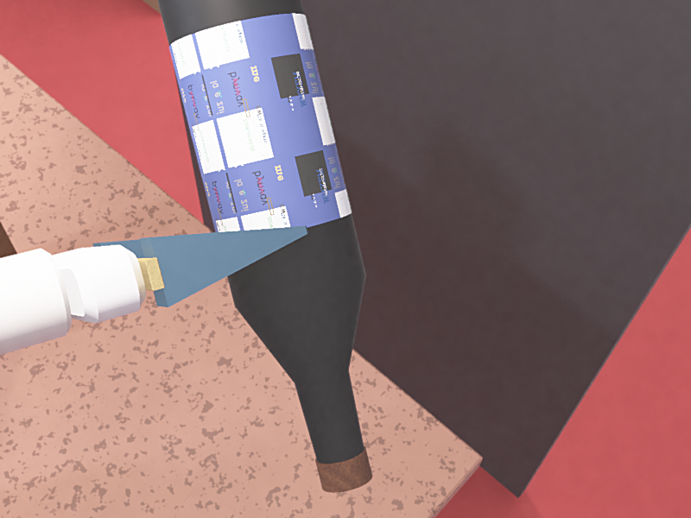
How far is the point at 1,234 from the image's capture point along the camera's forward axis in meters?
0.809

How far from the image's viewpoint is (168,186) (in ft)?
6.333

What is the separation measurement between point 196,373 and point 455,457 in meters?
0.245

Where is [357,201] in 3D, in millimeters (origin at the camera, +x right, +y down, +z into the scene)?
(16, -80, 1315)

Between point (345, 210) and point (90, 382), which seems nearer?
point (345, 210)

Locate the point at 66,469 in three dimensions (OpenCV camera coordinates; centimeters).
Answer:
(-24.0, 18.1, 81.5)

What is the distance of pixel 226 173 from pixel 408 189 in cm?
71.4

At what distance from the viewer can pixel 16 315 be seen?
44.0 centimetres

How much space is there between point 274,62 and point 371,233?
0.868 meters

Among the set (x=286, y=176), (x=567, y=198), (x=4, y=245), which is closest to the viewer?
(x=286, y=176)

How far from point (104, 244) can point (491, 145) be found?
1.899ft

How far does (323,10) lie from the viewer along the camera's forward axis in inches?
41.95

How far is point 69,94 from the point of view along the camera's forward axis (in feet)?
6.712

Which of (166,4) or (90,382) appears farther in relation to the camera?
(90,382)

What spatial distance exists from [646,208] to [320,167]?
50.1cm

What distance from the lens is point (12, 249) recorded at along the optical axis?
0.836 meters

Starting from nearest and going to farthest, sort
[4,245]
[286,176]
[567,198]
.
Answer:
[286,176]
[4,245]
[567,198]

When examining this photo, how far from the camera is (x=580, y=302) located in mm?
1086

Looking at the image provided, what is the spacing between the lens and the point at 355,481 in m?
0.532

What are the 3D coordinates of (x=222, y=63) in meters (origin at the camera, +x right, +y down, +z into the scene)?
(-0.063, -0.100, 0.483)

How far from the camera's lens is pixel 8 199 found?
3.130 ft

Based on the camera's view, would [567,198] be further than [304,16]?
Yes

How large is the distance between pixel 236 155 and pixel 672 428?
55.38 inches
